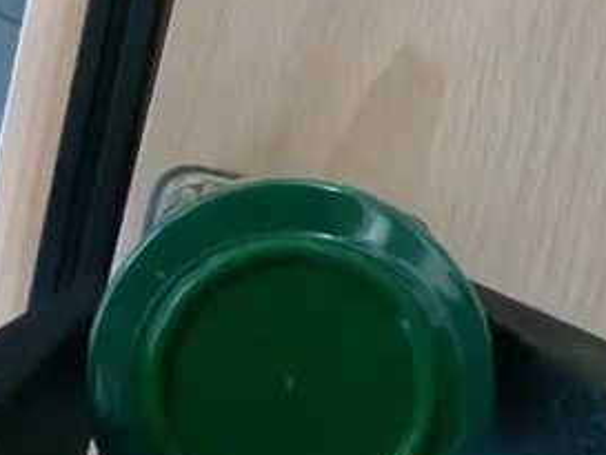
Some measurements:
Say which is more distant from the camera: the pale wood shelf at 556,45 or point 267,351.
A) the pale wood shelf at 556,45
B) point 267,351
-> A) the pale wood shelf at 556,45
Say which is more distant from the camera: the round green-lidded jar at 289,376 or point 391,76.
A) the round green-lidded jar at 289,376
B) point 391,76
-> B) point 391,76
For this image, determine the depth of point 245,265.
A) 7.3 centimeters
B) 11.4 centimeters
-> A) 7.3 centimeters
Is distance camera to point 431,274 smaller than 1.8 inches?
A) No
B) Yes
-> A) No
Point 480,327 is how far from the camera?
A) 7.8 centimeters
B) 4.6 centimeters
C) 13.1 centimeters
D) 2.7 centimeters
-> A) 7.8 centimeters
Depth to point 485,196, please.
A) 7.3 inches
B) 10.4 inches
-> A) 7.3 inches
